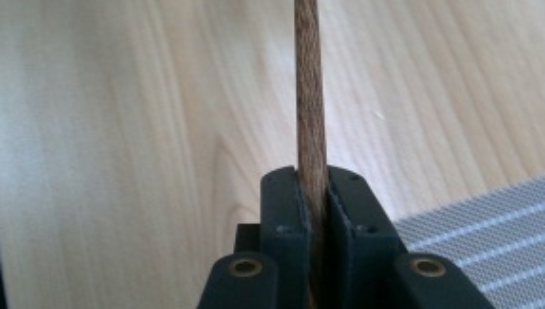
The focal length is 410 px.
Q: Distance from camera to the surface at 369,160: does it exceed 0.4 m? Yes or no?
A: no
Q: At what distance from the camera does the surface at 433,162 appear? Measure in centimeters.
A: 19 cm
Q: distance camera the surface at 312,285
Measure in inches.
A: 3 in
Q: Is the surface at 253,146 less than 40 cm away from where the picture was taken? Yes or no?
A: yes
